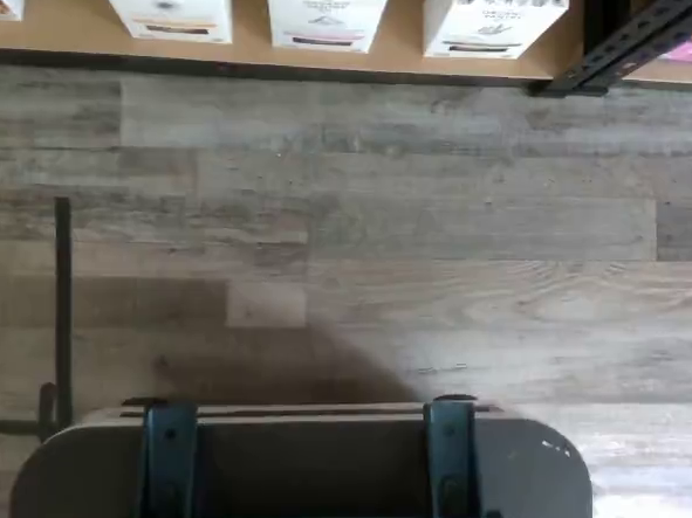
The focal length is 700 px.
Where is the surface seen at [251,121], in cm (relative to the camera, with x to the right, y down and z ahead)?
(-12.7, -18.5, 94.9)

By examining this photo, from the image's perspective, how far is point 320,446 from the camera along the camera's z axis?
0.60m

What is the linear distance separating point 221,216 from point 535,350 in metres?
0.46

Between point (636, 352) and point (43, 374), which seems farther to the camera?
point (636, 352)

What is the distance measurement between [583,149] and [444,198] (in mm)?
208

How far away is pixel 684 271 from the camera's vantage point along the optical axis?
3.251 ft

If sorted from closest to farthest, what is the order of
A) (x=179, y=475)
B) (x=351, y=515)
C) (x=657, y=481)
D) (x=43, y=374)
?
(x=179, y=475) → (x=351, y=515) → (x=43, y=374) → (x=657, y=481)

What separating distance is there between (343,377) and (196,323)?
20.9cm

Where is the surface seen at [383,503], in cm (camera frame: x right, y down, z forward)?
(3.2, 20.9, 60.3)

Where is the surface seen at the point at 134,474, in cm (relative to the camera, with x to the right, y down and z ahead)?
(-17.7, 18.0, 59.3)

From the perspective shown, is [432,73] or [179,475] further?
[432,73]

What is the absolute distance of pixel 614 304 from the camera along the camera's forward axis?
0.98 meters

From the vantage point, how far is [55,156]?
3.039ft

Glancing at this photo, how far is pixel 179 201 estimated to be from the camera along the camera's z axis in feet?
3.07

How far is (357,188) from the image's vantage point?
3.135 feet

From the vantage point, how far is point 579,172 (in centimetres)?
98.2

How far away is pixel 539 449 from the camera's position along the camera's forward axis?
0.63 meters

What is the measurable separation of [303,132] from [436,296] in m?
0.28

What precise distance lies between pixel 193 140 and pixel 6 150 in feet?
0.78

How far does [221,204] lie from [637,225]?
1.881 ft

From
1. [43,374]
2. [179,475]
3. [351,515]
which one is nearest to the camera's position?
[179,475]

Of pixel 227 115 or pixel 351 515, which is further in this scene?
pixel 227 115

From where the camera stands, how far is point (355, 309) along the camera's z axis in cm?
94.9
